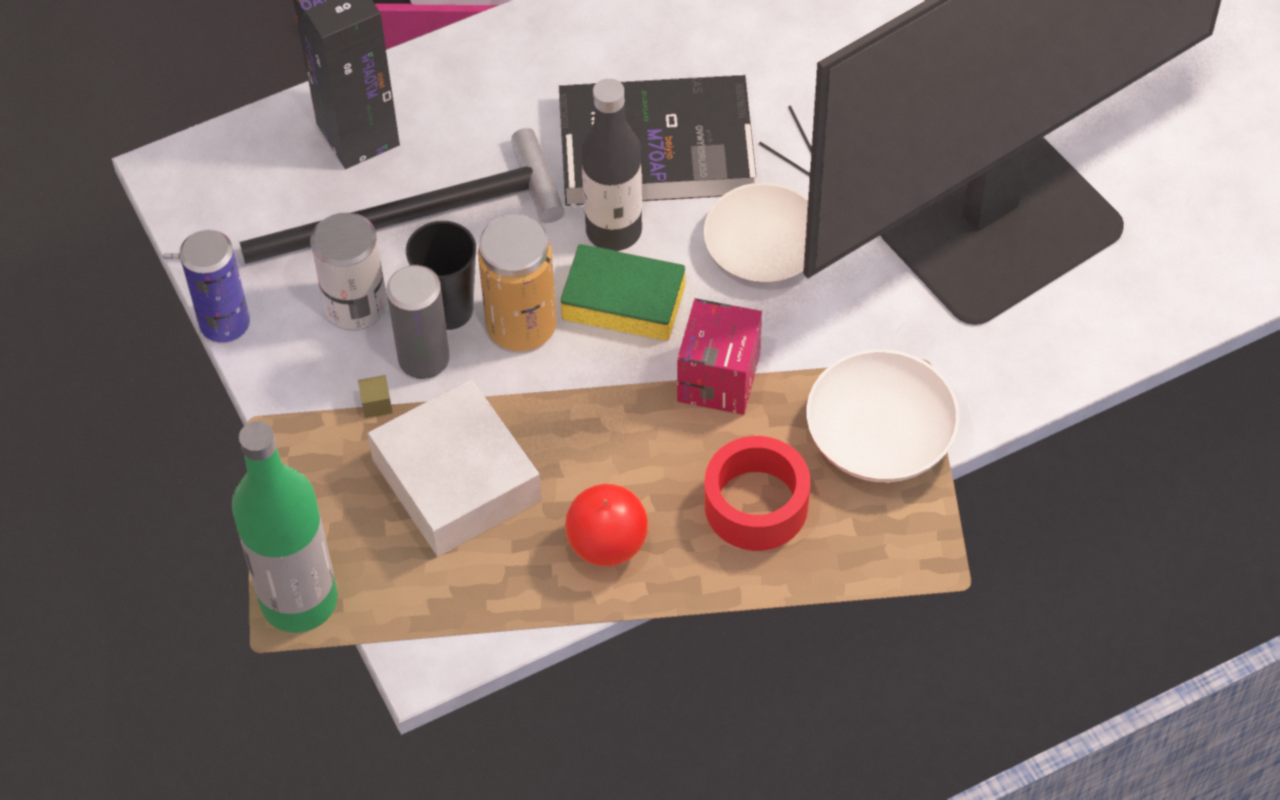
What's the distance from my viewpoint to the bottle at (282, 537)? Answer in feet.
7.9 feet
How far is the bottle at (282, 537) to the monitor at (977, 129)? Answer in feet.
2.6 feet
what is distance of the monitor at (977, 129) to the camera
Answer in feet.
8.5 feet
